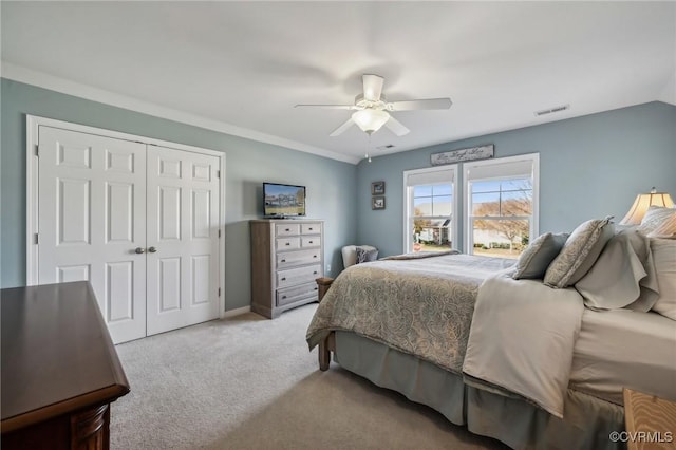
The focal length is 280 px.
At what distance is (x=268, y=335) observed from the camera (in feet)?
10.1

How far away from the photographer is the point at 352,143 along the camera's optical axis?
4520 millimetres

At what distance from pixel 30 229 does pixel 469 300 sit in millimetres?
3513

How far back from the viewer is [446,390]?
1684mm

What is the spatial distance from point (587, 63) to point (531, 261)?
1852 millimetres

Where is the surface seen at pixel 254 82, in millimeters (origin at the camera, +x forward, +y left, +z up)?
(2553, 763, 1291)

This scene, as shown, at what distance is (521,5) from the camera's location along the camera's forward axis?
5.38 feet

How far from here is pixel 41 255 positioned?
2.47 meters

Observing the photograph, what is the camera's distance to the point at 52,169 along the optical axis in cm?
251

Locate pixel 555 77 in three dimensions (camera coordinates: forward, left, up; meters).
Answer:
(2.46, -1.90, 1.29)

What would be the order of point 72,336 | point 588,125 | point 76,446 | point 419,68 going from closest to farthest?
point 76,446 → point 72,336 → point 419,68 → point 588,125

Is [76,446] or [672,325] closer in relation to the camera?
[76,446]

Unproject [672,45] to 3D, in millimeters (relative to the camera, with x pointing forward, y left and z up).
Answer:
(1992, -2371, 1270)

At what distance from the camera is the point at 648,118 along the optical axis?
2975mm

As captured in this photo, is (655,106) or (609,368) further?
(655,106)

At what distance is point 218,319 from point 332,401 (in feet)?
7.31

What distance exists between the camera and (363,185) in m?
5.59

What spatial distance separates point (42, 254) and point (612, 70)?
202 inches

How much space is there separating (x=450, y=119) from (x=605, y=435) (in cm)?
316

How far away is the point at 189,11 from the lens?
1689mm

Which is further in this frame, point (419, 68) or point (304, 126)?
point (304, 126)

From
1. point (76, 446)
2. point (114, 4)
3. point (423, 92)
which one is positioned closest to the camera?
point (76, 446)

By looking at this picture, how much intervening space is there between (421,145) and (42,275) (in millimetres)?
4869
